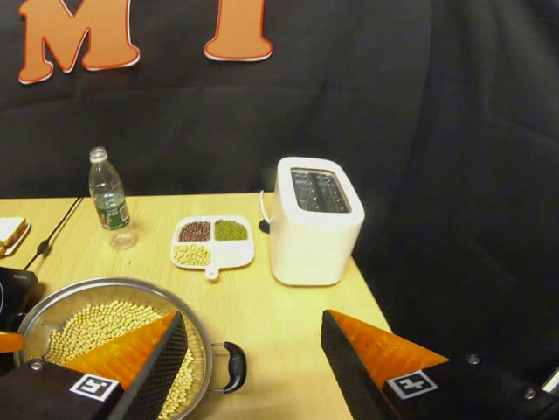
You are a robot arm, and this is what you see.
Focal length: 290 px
range to the point at (325, 246) (centimeters): 38.2
range to the point at (403, 137) (centimeters): 74.1
range to the point at (356, 374) (centimeters): 9.2
range to the point at (235, 211) (centimeters): 61.4
